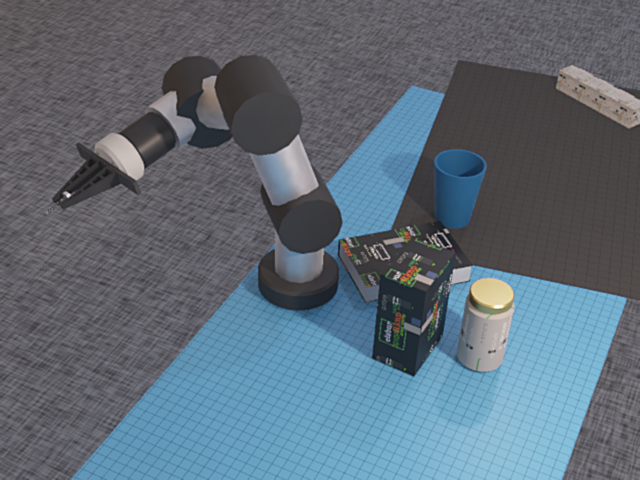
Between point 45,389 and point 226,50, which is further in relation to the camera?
point 226,50

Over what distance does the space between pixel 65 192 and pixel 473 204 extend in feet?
2.139

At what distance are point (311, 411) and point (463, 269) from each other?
34.9 centimetres

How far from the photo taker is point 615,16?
370.4cm

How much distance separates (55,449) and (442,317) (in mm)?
987

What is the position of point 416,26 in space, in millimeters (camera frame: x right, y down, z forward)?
(352, -778, 3568)

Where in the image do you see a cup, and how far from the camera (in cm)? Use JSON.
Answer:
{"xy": [456, 189], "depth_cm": 152.7}

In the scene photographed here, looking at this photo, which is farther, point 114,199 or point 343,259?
point 114,199

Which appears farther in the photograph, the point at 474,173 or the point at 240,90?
the point at 474,173

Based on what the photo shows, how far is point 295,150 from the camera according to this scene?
4.192 ft

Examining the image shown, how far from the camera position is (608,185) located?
1.702 m

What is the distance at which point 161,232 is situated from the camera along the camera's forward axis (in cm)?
254.2

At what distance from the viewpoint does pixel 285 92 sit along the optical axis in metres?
1.202

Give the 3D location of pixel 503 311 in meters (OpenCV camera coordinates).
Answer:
(0.237, 0.092, 1.265)

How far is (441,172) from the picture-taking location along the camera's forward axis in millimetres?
1523

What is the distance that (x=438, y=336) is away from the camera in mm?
1362

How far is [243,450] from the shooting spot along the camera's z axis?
120.9cm

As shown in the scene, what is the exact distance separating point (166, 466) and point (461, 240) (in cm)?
62.1
